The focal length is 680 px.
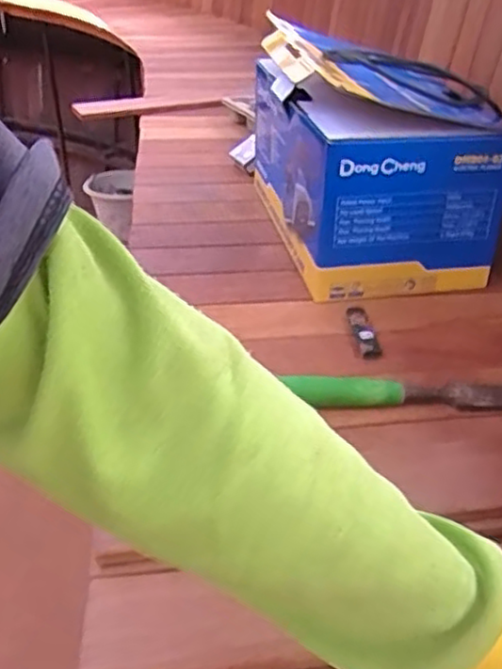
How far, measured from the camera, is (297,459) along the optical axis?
0.832ft

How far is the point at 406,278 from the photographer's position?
2.346 ft

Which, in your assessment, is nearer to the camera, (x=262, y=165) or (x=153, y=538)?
(x=153, y=538)

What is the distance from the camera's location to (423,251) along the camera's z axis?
2.313ft

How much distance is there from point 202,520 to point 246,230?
67.5cm

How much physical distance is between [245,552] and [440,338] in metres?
0.47

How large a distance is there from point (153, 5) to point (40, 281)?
7.463 ft

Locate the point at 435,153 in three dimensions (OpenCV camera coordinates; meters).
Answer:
(0.177, -0.174, 0.639)

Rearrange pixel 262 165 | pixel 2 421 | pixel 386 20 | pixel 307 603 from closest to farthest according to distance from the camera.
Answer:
pixel 2 421
pixel 307 603
pixel 262 165
pixel 386 20

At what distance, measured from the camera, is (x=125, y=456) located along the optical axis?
9.58 inches

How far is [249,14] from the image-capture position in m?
1.88

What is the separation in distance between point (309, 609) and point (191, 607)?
0.16 m

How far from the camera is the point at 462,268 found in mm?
718

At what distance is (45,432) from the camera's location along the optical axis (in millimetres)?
233

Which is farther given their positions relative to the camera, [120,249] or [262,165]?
[262,165]

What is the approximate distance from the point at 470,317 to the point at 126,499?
1.759 feet

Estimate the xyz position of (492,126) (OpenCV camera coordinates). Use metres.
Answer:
(0.237, -0.205, 0.649)

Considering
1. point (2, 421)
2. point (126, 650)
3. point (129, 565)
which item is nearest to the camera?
point (2, 421)

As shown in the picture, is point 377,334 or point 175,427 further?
point 377,334

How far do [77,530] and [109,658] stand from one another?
1.06 meters

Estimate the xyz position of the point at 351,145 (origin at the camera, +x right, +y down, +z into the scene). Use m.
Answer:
(0.094, -0.177, 0.627)

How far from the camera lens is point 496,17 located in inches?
32.24

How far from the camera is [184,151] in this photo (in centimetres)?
112.3
